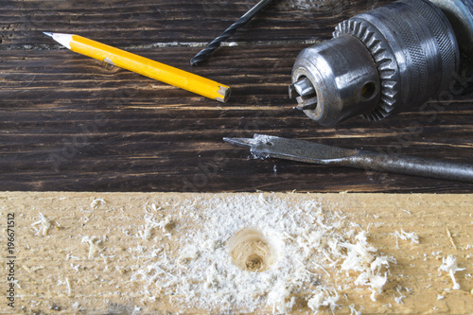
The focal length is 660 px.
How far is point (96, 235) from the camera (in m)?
0.271
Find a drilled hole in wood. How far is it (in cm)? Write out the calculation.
Position in the image: (252, 251)
Endpoints: (230, 237), (273, 263)
Size in pixels = sqrt((273 - 230)**2 + (263 - 237)**2) = 50 px
True size ~ 2.1 cm
Depth = focal length * true size / size in pixels = 660 * 2.1 / 50 = 27.7 cm
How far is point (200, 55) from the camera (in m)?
0.348
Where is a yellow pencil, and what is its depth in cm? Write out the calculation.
Position in the image: (144, 66)
Endpoints: (43, 32), (229, 95)
Size in pixels = sqrt((229 - 43)**2 + (95 - 32)**2) = 196 px
True size ~ 10.0 cm
Depth = focal length * true size / size in pixels = 660 * 10.0 / 196 = 33.7 cm
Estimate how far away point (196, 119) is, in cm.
32.7
